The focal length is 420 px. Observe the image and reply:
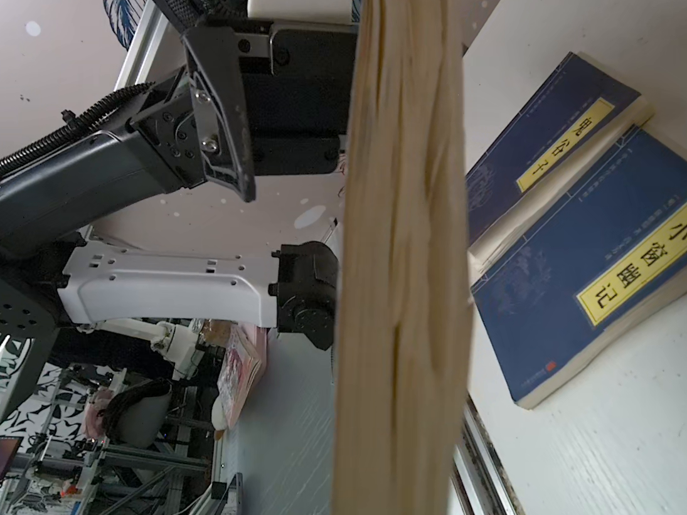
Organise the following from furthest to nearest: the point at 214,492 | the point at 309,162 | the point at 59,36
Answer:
the point at 214,492
the point at 59,36
the point at 309,162

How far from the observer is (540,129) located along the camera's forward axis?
394 mm

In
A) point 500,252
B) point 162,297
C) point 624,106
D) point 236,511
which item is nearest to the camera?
point 624,106

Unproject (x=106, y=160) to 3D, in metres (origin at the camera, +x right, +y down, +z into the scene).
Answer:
(-0.164, -0.063, 0.315)

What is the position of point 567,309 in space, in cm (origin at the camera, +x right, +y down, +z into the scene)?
(16.6, 3.6, 29.7)

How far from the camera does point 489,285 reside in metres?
0.380

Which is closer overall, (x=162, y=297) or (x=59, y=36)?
(x=162, y=297)

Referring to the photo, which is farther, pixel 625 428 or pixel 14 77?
pixel 14 77

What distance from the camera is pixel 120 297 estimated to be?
1.343ft

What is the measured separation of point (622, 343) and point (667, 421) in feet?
0.173

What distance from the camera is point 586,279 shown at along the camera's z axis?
11.53 inches

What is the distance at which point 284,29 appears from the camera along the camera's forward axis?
20.1 cm

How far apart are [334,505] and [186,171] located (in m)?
0.295

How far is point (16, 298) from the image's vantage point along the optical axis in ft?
1.247

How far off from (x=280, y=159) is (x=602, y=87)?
28.8 cm

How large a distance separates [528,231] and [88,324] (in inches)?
16.41

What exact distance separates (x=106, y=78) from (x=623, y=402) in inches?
27.88

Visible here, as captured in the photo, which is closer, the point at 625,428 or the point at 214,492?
the point at 625,428

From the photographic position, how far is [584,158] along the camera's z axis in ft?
1.099

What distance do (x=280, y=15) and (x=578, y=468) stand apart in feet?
1.012

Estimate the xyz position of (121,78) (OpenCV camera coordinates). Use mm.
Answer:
(-291, -221, 598)

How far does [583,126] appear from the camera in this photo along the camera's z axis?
34.3 cm

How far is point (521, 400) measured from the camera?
0.983ft
